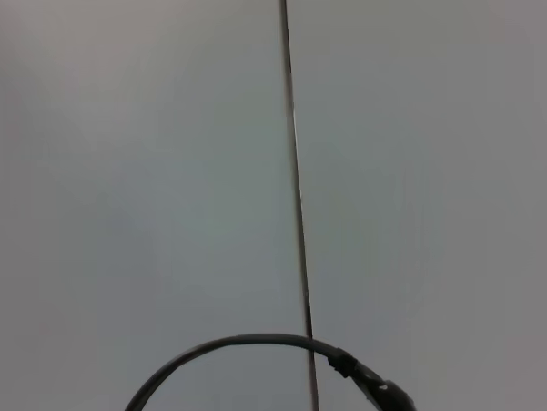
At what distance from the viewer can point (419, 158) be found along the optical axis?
442mm

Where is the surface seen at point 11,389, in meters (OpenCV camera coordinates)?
(-0.235, 0.165, 0.501)

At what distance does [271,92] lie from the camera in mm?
482

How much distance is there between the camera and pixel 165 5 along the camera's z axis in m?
0.519

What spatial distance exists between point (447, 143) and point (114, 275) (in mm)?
305

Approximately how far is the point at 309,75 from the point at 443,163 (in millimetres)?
136

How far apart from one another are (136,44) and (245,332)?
0.283 m

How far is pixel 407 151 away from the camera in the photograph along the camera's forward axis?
0.445m

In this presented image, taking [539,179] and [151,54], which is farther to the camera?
[151,54]

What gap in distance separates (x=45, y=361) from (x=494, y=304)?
38.2cm

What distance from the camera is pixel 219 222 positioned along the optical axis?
0.475m

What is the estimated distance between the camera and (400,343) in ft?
1.393

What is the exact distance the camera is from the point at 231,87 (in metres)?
0.492

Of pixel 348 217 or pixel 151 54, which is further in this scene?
pixel 151 54

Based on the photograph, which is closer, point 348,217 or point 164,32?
point 348,217

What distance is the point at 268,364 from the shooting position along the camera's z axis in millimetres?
447

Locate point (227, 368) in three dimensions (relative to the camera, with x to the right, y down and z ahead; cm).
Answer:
(-3.8, 13.4, 45.5)

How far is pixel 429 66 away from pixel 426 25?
3.5cm

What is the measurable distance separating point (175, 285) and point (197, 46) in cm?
21.6

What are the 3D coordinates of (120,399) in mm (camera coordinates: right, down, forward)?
(-130, 165, 474)

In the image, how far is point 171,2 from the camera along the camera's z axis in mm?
518
